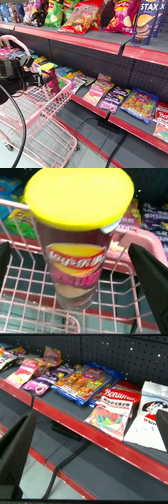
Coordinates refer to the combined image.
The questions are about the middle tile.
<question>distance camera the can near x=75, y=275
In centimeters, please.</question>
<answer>It's 14.0 centimeters away.</answer>
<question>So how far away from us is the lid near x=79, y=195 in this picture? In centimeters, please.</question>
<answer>I'd estimate 10.2 centimeters.</answer>
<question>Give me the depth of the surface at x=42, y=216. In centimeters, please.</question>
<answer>Maybe 9.6 centimeters.</answer>
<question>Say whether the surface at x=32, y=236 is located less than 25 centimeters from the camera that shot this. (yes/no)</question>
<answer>No.</answer>
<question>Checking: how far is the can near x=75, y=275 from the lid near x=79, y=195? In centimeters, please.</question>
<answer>Roughly 7.0 centimeters in a straight line.</answer>
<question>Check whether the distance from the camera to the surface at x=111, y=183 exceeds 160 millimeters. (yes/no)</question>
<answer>No.</answer>
